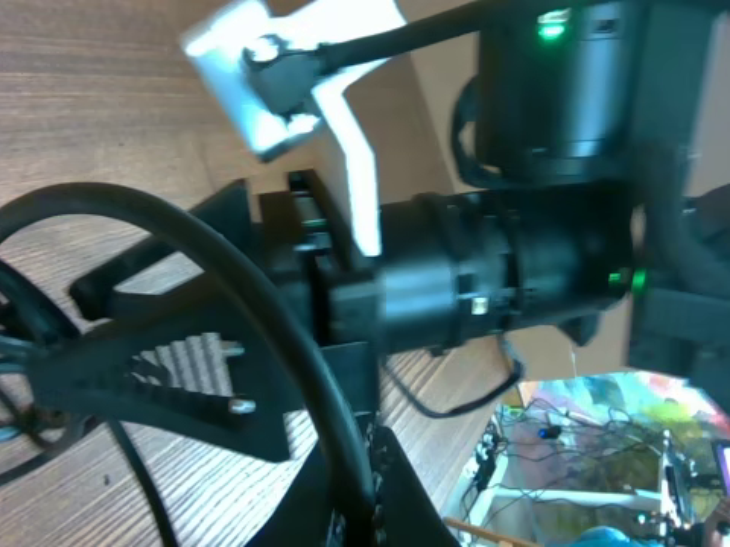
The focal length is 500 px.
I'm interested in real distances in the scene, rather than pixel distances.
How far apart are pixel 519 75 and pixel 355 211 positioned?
0.066 meters

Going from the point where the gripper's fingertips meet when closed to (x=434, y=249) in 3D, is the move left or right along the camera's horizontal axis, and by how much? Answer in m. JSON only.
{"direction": "right", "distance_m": 0.025}

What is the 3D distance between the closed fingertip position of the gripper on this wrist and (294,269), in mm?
59

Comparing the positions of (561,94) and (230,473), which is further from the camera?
(230,473)

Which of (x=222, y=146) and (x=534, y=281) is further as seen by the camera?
(x=222, y=146)

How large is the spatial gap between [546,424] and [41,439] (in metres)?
2.359

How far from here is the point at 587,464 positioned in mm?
2199

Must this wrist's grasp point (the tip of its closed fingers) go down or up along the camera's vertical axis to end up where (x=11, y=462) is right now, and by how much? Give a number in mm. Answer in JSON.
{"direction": "down", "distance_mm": 72}

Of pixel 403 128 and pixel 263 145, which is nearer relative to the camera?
pixel 263 145

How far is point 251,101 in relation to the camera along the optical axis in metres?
0.131

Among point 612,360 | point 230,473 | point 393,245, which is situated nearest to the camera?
point 393,245

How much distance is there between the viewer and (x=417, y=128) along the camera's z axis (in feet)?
2.422

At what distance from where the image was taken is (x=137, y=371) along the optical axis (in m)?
0.150

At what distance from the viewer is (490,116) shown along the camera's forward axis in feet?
0.546

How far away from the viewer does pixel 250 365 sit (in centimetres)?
14.5

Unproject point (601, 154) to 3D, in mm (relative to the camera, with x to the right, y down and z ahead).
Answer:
(76, -38, 157)

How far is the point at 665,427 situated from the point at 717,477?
0.779 feet

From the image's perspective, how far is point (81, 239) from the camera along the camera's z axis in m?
0.326

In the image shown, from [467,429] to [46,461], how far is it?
1.779 ft

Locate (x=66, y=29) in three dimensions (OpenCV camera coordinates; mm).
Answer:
(-210, -171, 342)

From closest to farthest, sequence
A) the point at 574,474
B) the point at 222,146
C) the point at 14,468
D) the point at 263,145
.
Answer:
the point at 263,145 < the point at 14,468 < the point at 222,146 < the point at 574,474

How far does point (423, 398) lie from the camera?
0.623 meters

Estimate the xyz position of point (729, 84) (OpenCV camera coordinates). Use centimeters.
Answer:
(43.6, -22.6, 58.5)

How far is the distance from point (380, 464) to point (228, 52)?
10.5 centimetres

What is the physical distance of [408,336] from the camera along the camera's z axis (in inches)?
6.69

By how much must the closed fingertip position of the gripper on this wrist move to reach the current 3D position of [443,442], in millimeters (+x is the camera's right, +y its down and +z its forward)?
(103, 187, 545)

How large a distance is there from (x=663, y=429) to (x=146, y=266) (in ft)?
7.753
